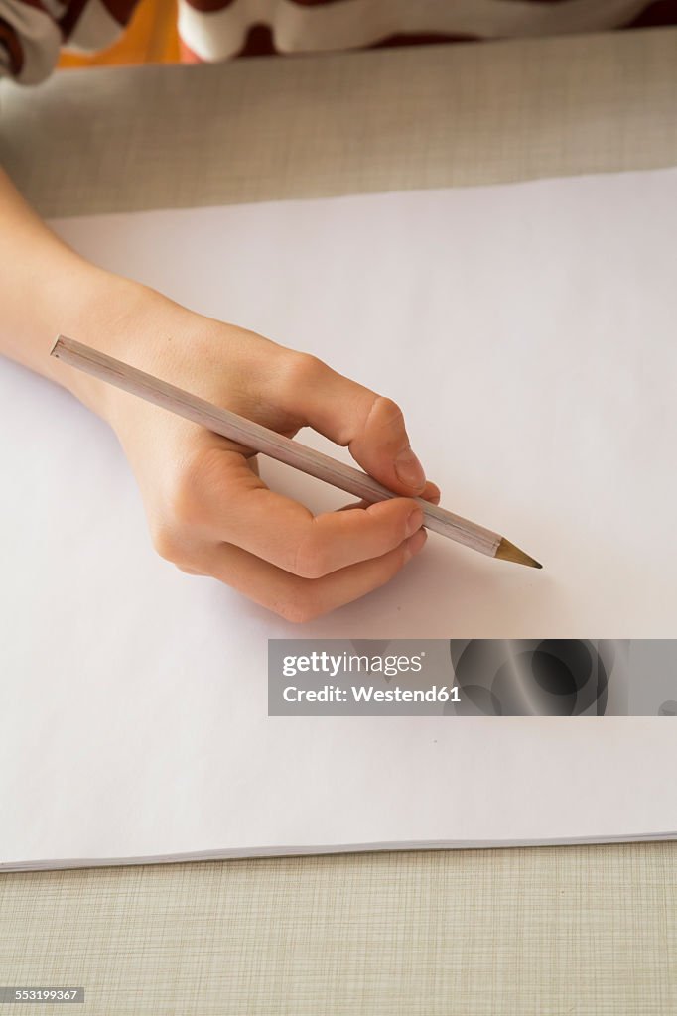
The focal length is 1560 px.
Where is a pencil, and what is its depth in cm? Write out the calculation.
Position in the image: (279, 445)
Opposite edges: (55, 343), (539, 567)
Size in the image = sqrt((539 - 55)**2 + (567 - 343)**2) = 533 px
Real size ~ 16.5 cm
Distance from the camera = focal length * real size / size in the image = 1560 * 16.5 / 533 = 48.3 cm
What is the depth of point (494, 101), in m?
0.637
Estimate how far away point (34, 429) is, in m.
0.582
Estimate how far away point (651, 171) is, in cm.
60.4
